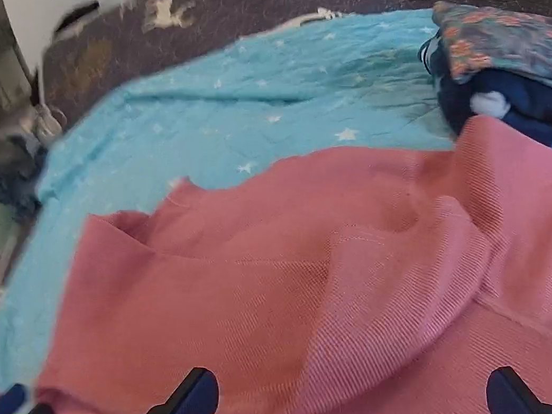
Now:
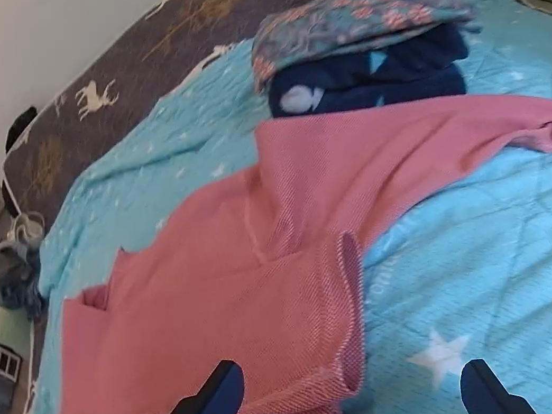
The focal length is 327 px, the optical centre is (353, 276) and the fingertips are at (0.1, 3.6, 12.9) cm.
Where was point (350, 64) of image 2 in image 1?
[549, 99]
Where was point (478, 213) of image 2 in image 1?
out of view
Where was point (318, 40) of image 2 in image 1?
[539, 62]
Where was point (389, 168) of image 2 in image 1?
out of view
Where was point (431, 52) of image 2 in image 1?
out of view
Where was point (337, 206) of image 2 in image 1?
[546, 242]
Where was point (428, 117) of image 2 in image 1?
out of view
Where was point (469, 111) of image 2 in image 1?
out of view
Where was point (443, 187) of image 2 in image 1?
out of view
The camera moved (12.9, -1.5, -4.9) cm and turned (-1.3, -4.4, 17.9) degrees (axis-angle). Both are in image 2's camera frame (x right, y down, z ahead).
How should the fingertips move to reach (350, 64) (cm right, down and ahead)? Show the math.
Match in image 1: (549, 99)
Lens distortion: too large to triangulate
Estimated depth ≈ 24.2 cm
Right of the camera ≈ -0.3 cm
Down from the camera ≈ -18.5 cm
From the fingertips = (right, down, depth) - fingertips = (-0.3, -18.5, 24.2) - (0.1, 3.6, 12.9) = (-0.4, -22.1, 11.3) cm
Between the fingers? no
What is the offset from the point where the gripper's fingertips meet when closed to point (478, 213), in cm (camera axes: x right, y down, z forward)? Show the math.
Match in image 1: out of view, so can't triangulate
Estimated depth ≈ 18.3 cm
Right of the camera ≈ 7.5 cm
Down from the camera ≈ -3.8 cm
From the fingertips = (right, down, depth) - fingertips = (7.5, -3.8, 18.3) - (0.1, 3.6, 12.9) = (7.4, -7.4, 5.4) cm
Between the fingers? no
